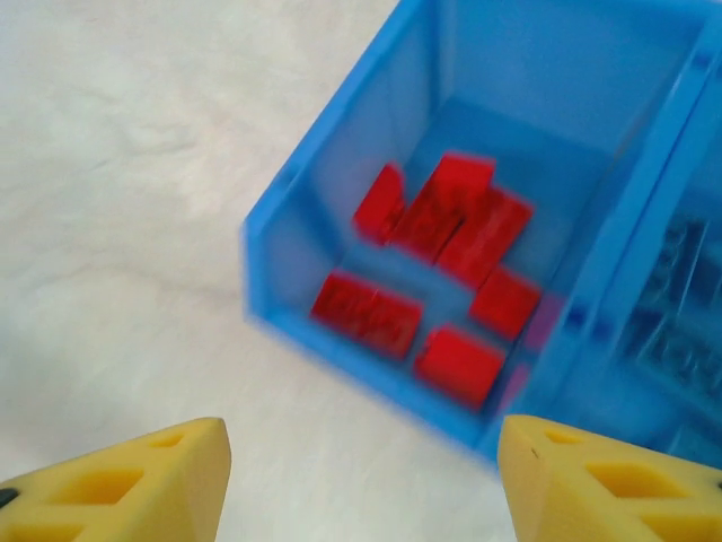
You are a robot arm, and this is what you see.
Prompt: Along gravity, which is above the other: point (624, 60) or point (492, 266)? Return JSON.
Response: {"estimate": "point (624, 60)"}

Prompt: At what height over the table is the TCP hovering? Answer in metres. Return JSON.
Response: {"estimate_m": 0.19}

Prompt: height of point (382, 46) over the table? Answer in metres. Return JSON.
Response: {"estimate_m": 0.11}

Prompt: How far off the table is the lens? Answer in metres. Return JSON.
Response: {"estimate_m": 0.29}

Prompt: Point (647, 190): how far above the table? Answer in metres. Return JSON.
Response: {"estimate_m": 0.11}

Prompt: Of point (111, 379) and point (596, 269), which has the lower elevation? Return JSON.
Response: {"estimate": "point (111, 379)"}

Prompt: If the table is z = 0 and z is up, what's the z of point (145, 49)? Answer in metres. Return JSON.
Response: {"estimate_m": 0.00}

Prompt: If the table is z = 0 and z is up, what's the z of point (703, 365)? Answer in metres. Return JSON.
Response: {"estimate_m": 0.03}

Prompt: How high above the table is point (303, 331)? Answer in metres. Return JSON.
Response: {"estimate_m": 0.06}

